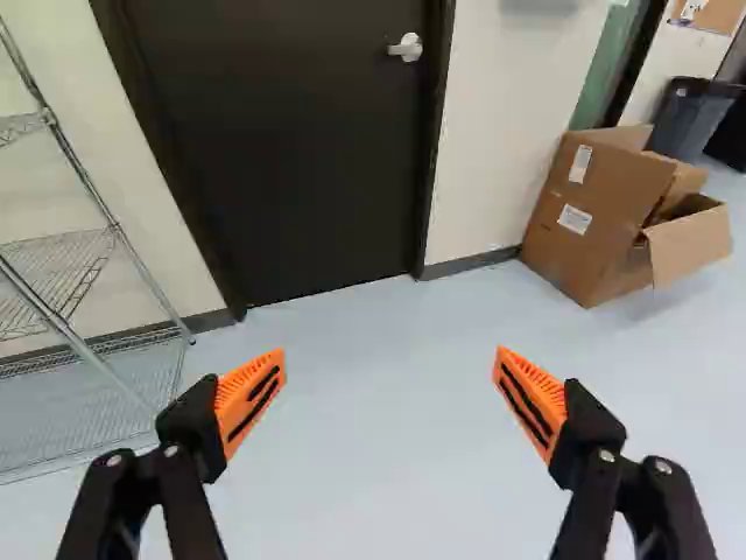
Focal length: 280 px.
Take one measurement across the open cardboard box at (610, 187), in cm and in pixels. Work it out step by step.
Actual size ~ 80.8 cm
Opposite edges: (593, 130), (640, 288)
Size in the image = sqrt((640 - 593)**2 + (288 - 130)**2) = 165 px
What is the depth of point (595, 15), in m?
1.004
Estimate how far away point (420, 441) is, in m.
0.883
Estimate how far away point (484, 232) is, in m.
1.469
